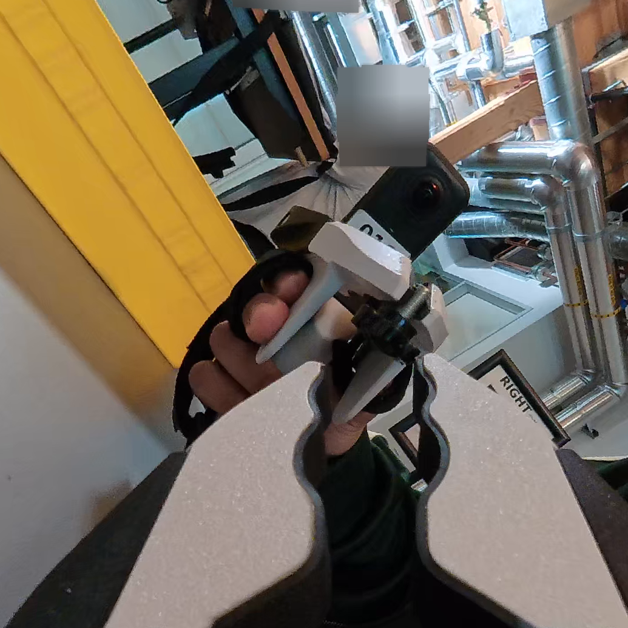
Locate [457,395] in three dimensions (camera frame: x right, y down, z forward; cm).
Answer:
(3.3, 1.9, 10.4)

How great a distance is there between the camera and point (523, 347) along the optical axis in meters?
3.265

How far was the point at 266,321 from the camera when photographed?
0.188 metres

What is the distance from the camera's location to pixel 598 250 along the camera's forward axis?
8.527ft

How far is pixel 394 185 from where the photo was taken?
0.278 meters

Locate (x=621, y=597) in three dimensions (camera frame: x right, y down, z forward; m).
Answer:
(0.042, 0.038, 0.056)

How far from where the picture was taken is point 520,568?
0.202 ft

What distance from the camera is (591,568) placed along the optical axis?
0.197 feet

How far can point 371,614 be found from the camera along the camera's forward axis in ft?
1.098

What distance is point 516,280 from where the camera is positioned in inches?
151.41

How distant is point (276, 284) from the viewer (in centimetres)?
20.5
